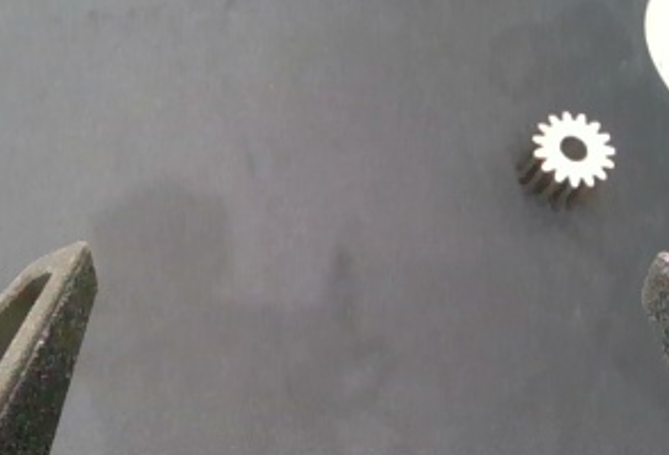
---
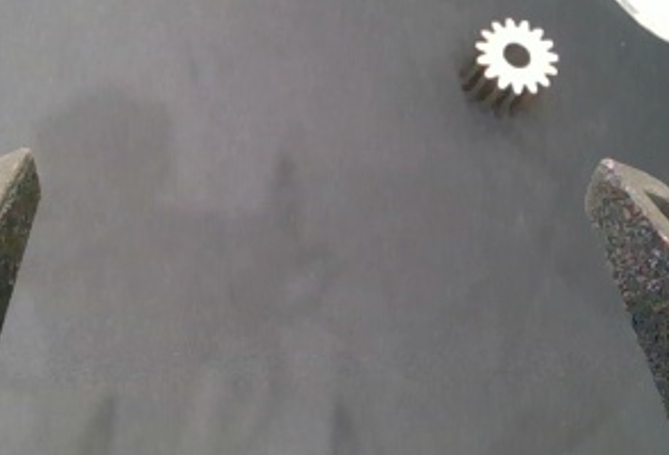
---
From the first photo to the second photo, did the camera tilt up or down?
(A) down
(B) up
A
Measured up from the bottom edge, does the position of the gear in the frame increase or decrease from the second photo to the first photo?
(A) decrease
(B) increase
A
